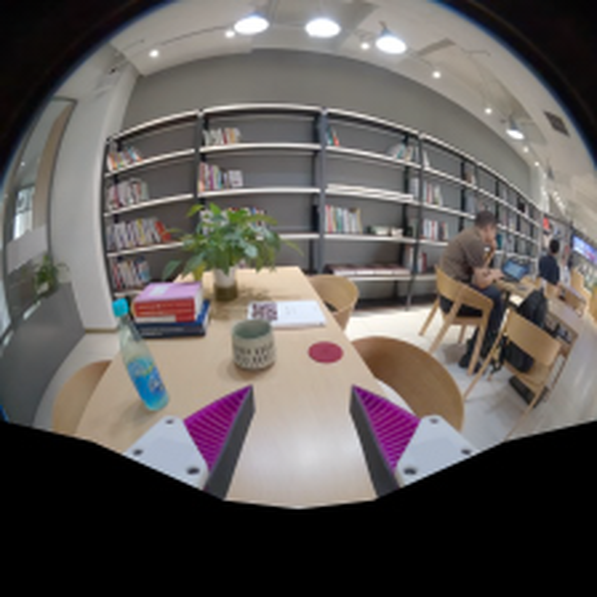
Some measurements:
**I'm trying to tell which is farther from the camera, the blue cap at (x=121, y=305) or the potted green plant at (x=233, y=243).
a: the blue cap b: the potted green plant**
b

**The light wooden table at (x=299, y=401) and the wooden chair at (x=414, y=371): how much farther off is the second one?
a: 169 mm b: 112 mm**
a

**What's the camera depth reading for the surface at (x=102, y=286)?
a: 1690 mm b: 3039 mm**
a

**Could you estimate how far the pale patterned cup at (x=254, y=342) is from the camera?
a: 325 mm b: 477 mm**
b

